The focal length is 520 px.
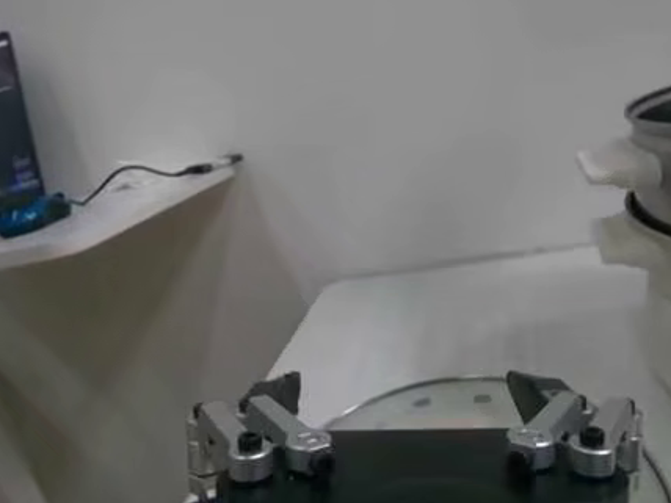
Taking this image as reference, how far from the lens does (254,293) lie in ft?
2.788

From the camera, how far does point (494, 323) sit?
557 mm

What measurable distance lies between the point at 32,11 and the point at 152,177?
299mm

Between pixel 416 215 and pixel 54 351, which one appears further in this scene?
pixel 54 351

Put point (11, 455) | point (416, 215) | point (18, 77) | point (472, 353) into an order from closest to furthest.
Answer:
1. point (472, 353)
2. point (416, 215)
3. point (18, 77)
4. point (11, 455)

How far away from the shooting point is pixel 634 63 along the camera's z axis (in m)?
0.596

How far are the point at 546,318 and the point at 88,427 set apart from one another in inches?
36.06

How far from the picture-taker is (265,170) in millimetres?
774

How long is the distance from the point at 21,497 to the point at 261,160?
2.329 feet

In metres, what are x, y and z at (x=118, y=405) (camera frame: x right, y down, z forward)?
(-0.409, 0.291, 1.002)

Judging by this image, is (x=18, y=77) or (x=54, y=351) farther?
(x=54, y=351)

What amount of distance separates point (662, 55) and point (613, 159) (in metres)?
0.355

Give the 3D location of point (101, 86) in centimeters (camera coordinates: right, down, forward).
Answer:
(-34.8, -24.5, 80.0)

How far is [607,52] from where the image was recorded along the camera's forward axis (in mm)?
600

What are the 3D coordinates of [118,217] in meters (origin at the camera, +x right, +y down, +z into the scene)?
(-0.225, -0.036, 0.556)

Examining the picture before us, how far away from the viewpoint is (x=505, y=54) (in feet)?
2.075

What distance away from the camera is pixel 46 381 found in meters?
1.027

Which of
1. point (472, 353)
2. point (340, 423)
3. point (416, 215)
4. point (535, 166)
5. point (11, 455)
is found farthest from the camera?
point (11, 455)

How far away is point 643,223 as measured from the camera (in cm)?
34.6

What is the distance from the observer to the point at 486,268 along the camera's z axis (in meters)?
0.700

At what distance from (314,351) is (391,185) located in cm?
27.0

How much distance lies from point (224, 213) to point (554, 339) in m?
0.522

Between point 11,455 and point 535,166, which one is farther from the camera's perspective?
point 11,455
